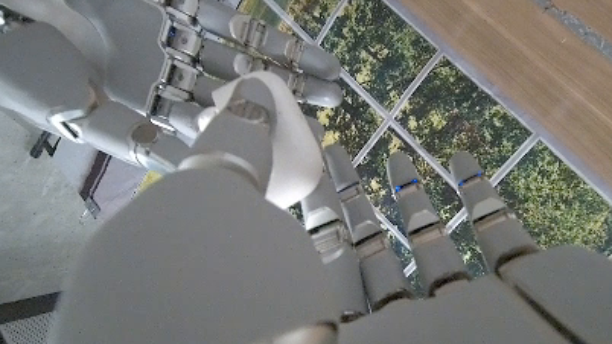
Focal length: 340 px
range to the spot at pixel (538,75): 36 cm
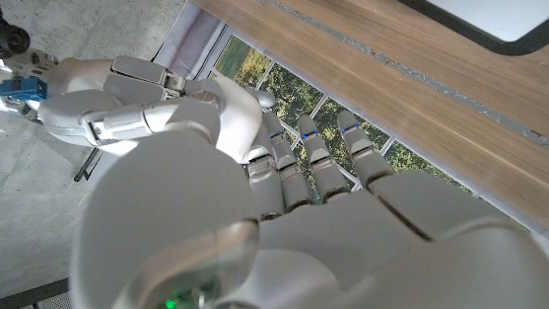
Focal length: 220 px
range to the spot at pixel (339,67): 42 cm
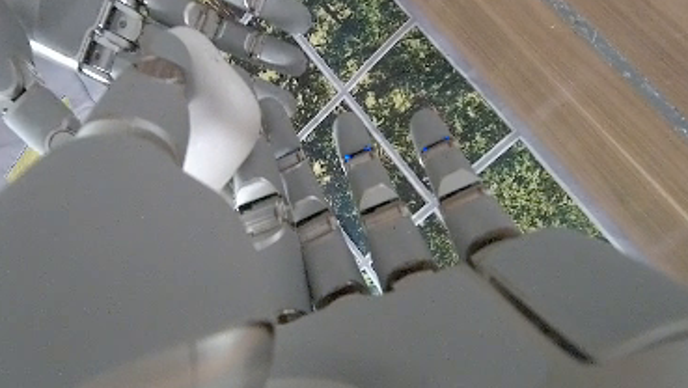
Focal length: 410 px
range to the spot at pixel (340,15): 60 cm
